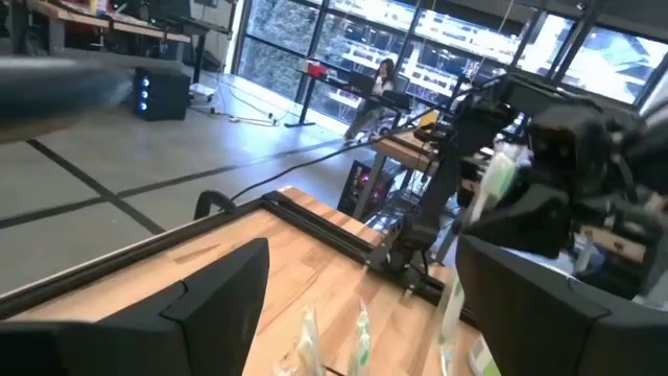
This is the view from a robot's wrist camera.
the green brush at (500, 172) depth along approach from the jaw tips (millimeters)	184
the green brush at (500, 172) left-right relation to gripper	right
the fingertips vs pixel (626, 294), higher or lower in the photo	higher
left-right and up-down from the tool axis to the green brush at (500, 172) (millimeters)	132 to the right; 29 down
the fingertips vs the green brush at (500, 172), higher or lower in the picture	lower
